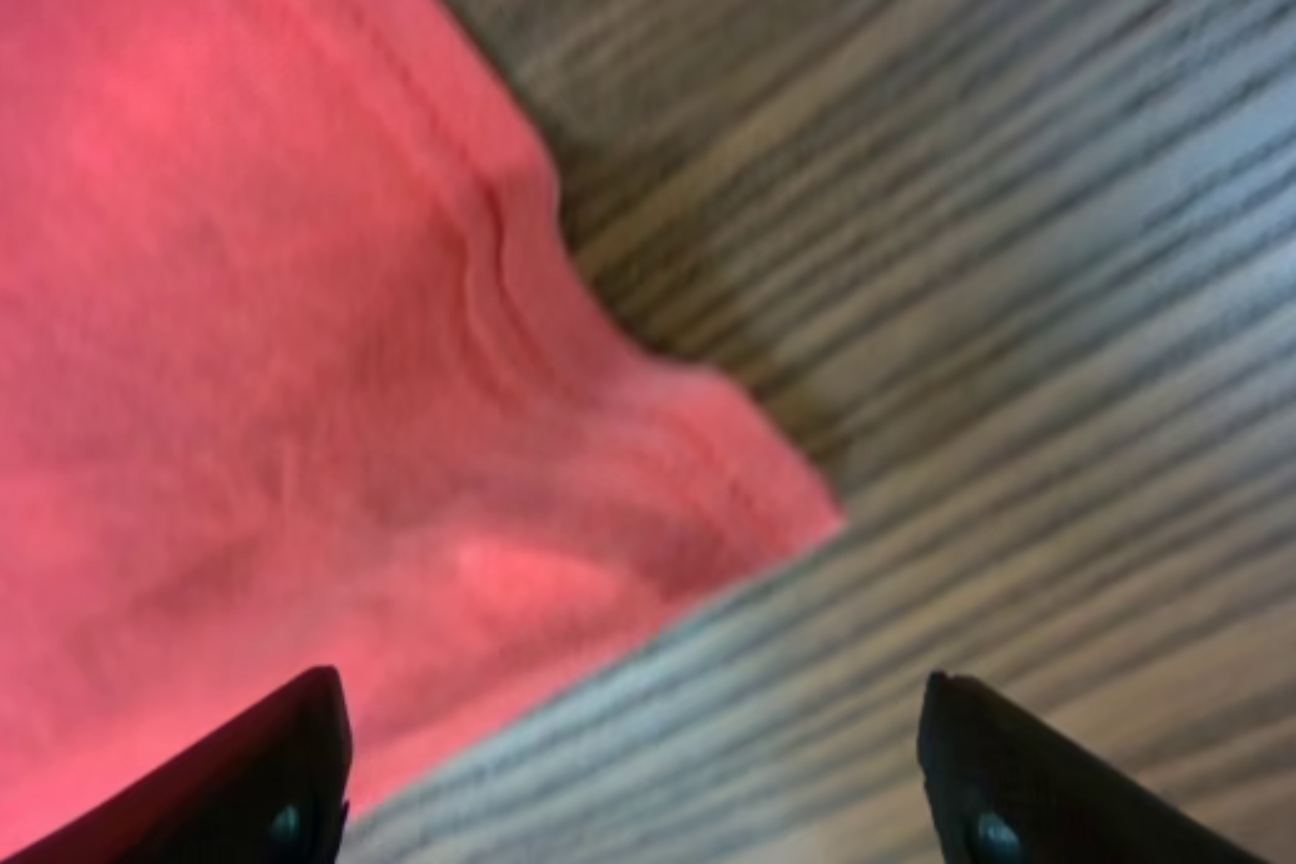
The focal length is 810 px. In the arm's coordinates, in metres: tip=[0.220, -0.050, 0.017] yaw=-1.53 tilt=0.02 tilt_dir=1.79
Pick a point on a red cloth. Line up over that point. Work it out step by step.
Red cloth: at (278, 438)
Going straight down, the gripper lands at: (656, 559)
Error right in the picture ≈ -0.054 m
Error up in the picture ≈ 0.018 m
Picture right, in the arm's axes = (cos(yaw), sin(yaw)) = (cos(-1.53), sin(-1.53)) = (0.041, -0.999)
Picture up, in the arm's axes = (-sin(yaw), cos(yaw)) = (0.999, 0.041)
Move = error right × picture right + error up × picture up = -0.054 × (0.041, -0.999) + 0.018 × (0.999, 0.041) = (0.016, 0.055) m
Target = tip + move = (0.220, -0.050) + (0.016, 0.055) = (0.236, 0.005) m
Distance to move = √(0.016² + 0.055²) = 0.057 m
Lined up before moving (within 0.02 m)? 0.057 ≥ 0.02, so no
